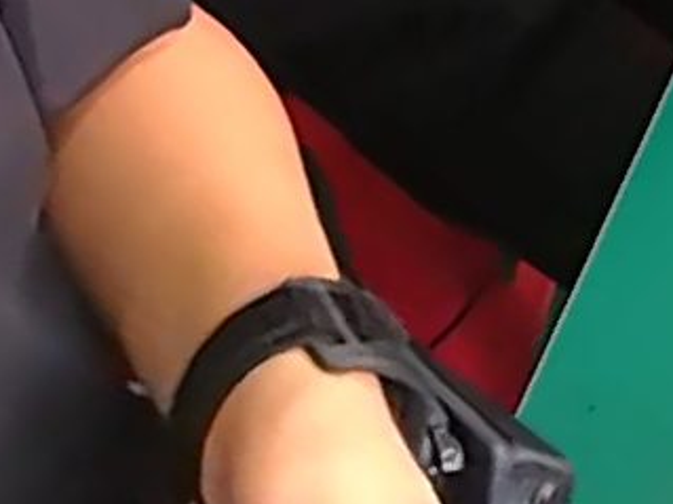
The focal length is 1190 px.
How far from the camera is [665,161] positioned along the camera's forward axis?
40.8cm

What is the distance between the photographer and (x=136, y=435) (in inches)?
13.12

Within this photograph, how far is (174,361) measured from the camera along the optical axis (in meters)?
0.316

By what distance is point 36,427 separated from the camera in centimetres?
28.6

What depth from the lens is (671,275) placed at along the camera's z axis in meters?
0.391
